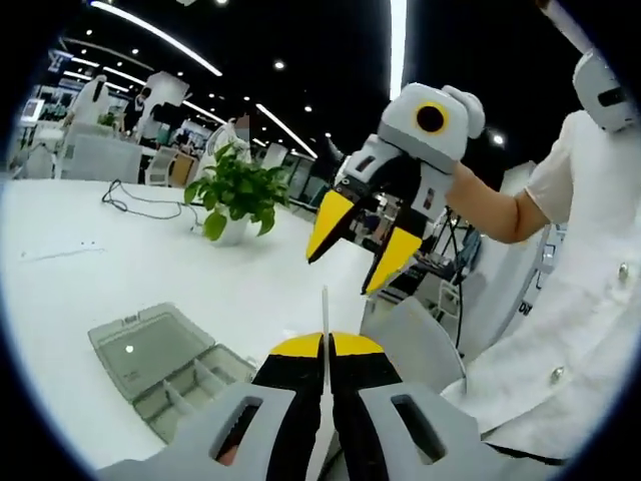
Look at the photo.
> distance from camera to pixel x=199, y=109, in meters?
4.263
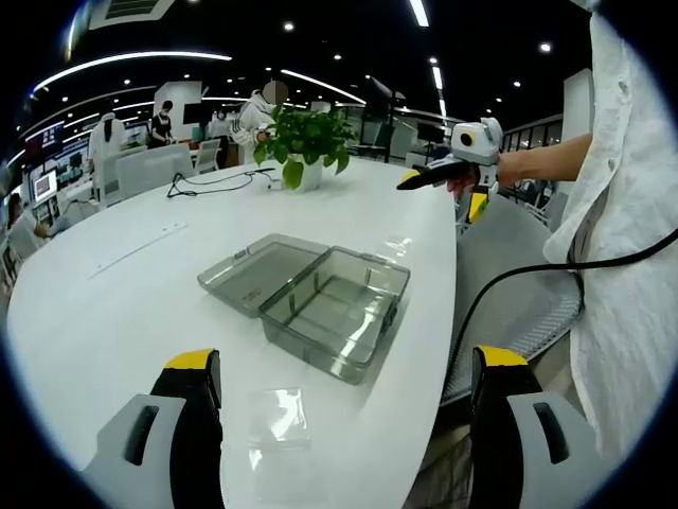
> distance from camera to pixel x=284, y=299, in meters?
0.236
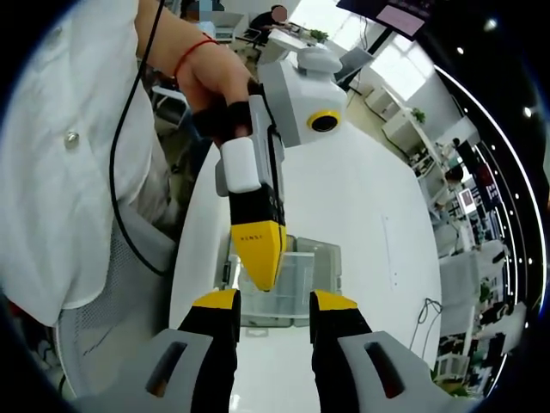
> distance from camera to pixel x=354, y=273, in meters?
0.399
